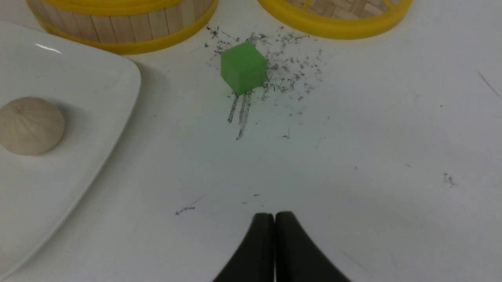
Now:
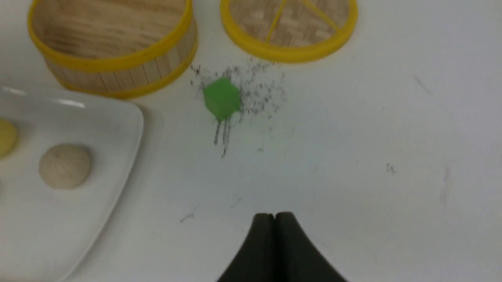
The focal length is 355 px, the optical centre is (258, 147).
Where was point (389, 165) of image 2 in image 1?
[447, 176]
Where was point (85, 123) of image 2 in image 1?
[65, 77]
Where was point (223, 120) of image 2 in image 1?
[242, 95]
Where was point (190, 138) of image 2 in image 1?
[197, 112]
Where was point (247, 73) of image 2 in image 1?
[276, 44]
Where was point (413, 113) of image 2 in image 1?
[476, 115]
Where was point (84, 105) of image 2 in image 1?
[67, 54]
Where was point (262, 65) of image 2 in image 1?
[294, 37]
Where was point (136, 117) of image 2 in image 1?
[132, 76]
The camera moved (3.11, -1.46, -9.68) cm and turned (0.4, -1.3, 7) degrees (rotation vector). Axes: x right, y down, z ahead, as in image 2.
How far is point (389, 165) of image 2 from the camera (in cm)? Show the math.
Match in image 1: (447, 176)
Lens distortion: small
With the camera's turn undone = (447, 176) rotated by (-0.4, 1.3, -7) degrees = (460, 155)
Disparity in x = 460 - 389 = 71 px
Pixels from centre = 460 - 258 = 202 px
Depth = (focal length * move right - pixels from centre * move ahead) / disparity = (355 * 3.11 - 202 * (-9.68)) / 71 = (1104.05 - (-1955.36)) / 71 = 3059.41 / 71 = 43.1 cm
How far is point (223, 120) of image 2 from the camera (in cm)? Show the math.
Match in image 1: (242, 95)
Lens distortion: small
With the camera's turn undone = (242, 95) rotated by (-0.4, 1.3, -7) degrees = (244, 99)
Disparity in x = 244 - 223 = 21 px
Pixels from centre = 244 - 258 = -14 px
Depth = (focal length * move right - pixels from centre * move ahead) / disparity = (355 * 3.11 - (-14) * (-9.68)) / 21 = (1104.05 - 135.52) / 21 = 968.53 / 21 = 46.1 cm
